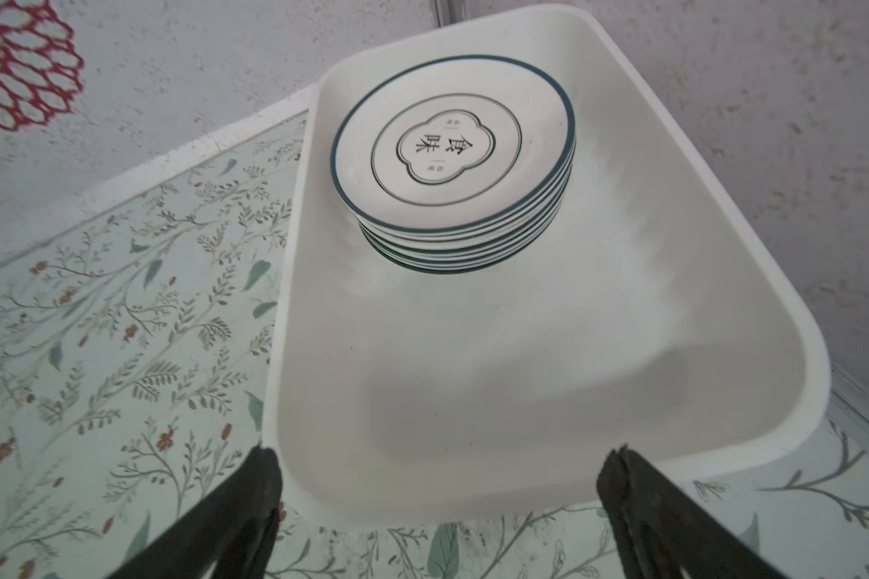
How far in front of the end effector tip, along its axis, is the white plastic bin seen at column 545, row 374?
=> Depth-wise, along the approach, the white plastic bin seen at column 545, row 374 lies in front of the fingers by 11.0 cm.
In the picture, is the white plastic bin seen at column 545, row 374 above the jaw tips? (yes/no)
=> Yes.
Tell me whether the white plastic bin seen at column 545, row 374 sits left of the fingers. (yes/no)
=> no
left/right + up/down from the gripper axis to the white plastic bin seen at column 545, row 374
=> The alignment correction needed for the white plastic bin seen at column 545, row 374 in gripper coordinates is 6.2 cm right and 6.3 cm down.
